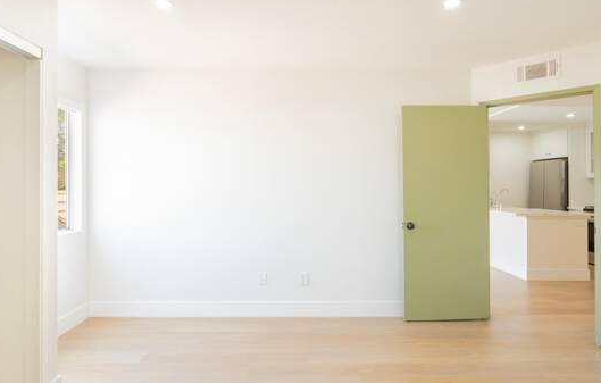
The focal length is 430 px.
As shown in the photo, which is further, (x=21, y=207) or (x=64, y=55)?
(x=64, y=55)

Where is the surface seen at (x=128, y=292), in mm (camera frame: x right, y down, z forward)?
(-1716, 1011, 4260)

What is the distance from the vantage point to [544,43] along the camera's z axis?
3559 mm

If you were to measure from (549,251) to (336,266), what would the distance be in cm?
360

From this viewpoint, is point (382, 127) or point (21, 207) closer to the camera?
point (21, 207)

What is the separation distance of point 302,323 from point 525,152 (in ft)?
22.7

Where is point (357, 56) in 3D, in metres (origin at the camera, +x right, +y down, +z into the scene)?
(0.51, -1.22, 3.82)

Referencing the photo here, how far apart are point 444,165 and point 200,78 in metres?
2.55

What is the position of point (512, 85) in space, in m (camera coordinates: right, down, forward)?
(2.01, -1.00, 4.02)

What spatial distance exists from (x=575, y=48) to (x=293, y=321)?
3.50 m

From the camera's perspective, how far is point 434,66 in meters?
4.17

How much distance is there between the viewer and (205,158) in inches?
168

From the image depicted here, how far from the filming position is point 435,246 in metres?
4.11

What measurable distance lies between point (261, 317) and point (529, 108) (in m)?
5.17

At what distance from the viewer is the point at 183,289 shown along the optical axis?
427 cm

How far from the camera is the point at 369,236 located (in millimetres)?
4286

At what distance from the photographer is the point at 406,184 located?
409 centimetres

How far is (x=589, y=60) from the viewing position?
356 centimetres

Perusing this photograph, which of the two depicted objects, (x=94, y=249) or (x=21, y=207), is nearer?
(x=21, y=207)

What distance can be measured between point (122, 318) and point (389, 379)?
2709mm

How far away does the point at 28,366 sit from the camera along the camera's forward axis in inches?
94.3
